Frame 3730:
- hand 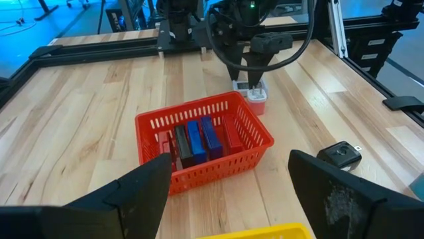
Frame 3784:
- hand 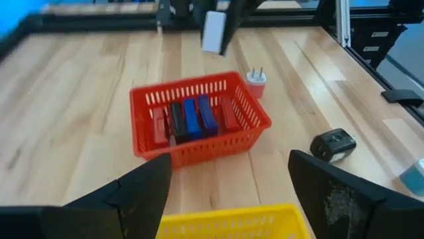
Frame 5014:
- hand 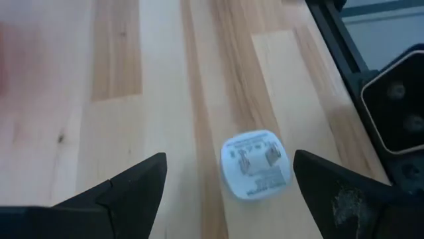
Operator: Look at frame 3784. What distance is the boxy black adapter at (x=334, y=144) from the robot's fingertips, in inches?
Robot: 7.8 inches
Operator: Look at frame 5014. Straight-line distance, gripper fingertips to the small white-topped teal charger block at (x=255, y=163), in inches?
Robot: 0.7 inches
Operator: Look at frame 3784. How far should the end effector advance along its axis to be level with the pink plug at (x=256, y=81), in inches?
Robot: 9.7 inches
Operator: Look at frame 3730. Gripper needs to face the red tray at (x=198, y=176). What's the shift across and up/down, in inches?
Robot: left by 1.1 inches / down by 3.5 inches
